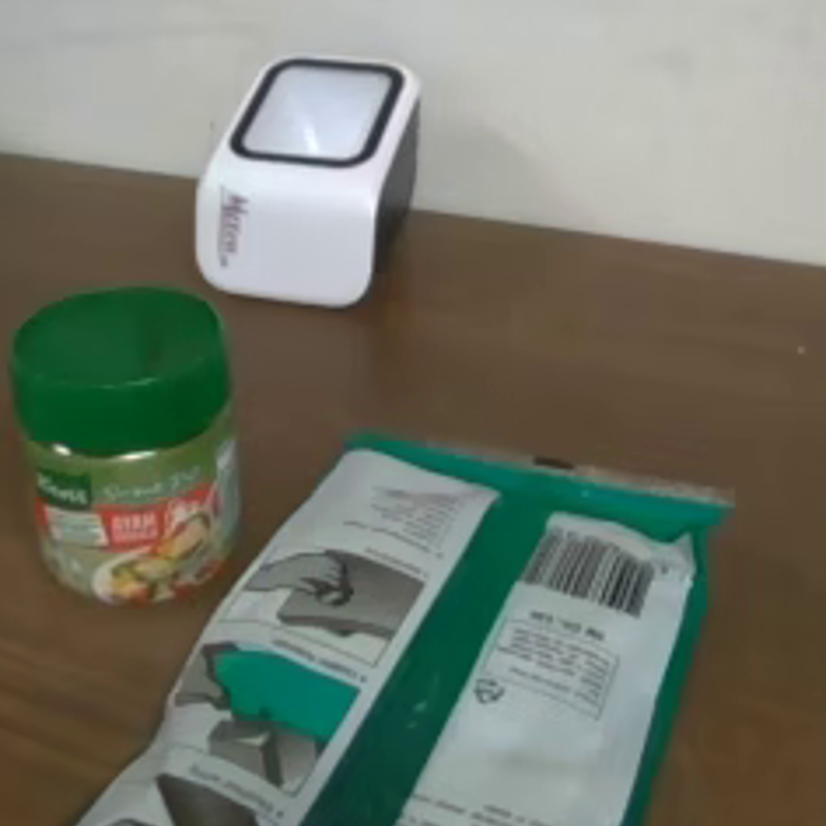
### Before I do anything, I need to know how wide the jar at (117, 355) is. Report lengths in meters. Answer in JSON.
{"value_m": 0.062}

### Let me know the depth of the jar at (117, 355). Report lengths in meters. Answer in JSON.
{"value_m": 0.338}

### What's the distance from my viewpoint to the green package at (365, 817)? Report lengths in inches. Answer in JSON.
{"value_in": 10.9}

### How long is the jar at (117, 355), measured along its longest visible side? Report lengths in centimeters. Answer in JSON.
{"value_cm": 9.7}

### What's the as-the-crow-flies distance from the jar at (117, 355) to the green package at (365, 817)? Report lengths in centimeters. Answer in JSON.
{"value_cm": 14.8}

